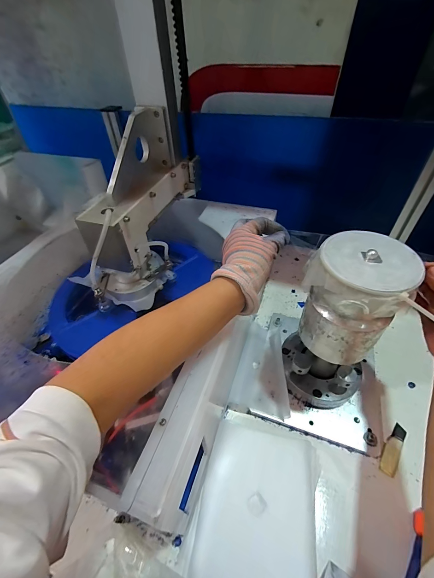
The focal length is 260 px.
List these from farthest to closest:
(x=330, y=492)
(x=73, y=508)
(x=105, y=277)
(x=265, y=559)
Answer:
(x=105, y=277) → (x=330, y=492) → (x=265, y=559) → (x=73, y=508)

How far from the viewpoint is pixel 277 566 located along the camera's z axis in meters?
0.343

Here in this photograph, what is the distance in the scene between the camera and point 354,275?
288 millimetres

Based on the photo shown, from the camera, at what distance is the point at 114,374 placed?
24.1cm

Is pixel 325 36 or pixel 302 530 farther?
pixel 325 36

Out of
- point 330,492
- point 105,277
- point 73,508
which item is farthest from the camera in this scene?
point 105,277

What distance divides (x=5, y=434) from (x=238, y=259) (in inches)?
10.54

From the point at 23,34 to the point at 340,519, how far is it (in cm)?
135.8

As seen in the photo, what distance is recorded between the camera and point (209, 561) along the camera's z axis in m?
0.346

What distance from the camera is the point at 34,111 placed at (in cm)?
78.6

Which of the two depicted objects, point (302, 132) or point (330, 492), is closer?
point (330, 492)

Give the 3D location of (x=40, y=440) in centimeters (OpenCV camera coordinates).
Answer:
(-12.8, 11.0, 19.1)

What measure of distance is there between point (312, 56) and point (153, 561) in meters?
0.975

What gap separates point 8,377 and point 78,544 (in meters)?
0.249

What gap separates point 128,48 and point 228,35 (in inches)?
14.28

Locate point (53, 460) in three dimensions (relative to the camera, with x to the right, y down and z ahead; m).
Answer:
(-0.117, 0.122, 0.189)

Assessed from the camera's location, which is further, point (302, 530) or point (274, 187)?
point (274, 187)

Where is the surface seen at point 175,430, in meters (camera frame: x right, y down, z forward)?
(-0.045, 0.152, 0.285)

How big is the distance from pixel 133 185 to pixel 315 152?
484 millimetres

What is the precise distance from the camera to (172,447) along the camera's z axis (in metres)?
0.275

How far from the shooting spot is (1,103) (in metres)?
0.504

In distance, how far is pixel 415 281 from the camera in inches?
10.91

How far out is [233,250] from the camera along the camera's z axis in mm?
340
